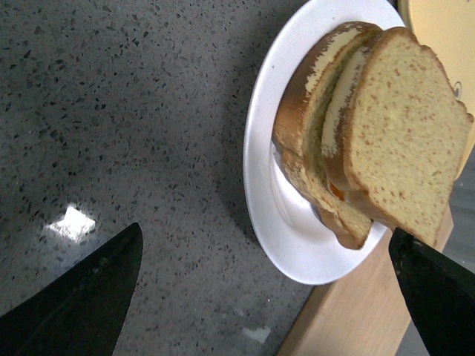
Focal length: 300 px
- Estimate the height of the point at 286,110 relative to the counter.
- 2.4cm.
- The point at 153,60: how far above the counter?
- 0.0cm.
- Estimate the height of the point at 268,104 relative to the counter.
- 2.5cm.
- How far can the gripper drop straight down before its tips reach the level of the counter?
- 7.3cm.
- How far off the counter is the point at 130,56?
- 0.0cm.
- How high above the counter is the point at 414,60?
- 6.2cm.
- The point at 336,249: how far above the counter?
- 2.2cm.
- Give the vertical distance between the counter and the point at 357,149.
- 6.0cm.
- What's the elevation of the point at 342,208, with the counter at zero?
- 2.9cm.
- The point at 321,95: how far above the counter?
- 3.5cm.
